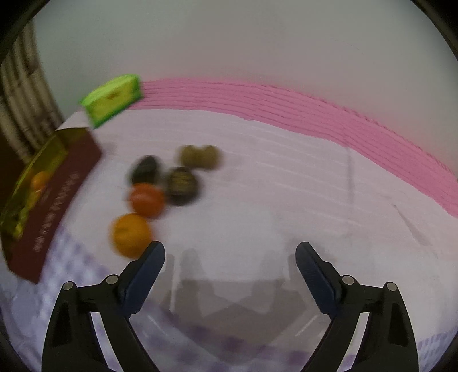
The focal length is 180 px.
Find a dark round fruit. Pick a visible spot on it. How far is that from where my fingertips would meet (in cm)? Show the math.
Where the fingertips would meet: pixel (231, 242), depth ≈ 12.9 cm
Dark round fruit: pixel (182, 185), depth ≈ 14.9 cm
Forward = object depth − fingertip depth = 14.9 − 12.9 = 2.0 cm
Right of the fingertips ≈ -4.2 cm
Down from the fingertips ≈ -4.4 cm
Distance = √(forward² + right² + down²) = √(2.0² + (-4.2)² + (-4.4)²) = 6.4 cm
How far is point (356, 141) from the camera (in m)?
0.211
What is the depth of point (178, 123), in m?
0.238
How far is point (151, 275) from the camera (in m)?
0.085
